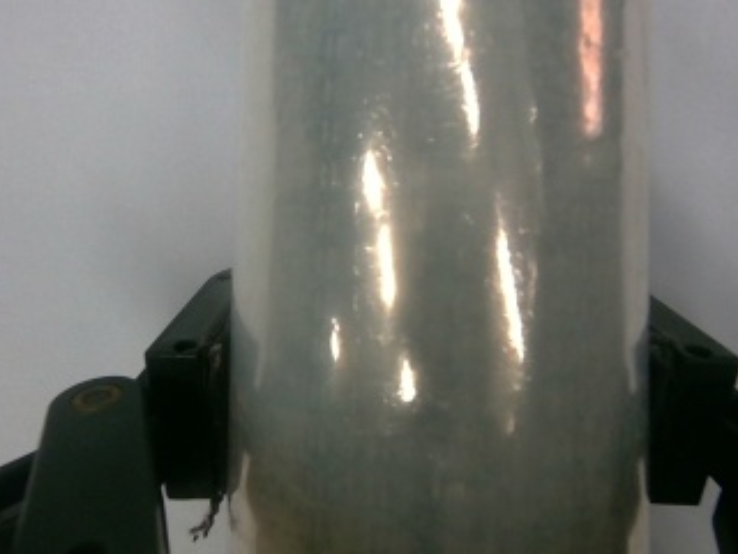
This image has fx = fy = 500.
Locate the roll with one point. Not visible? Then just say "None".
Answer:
441,231
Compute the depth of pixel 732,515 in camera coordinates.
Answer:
6.8 cm
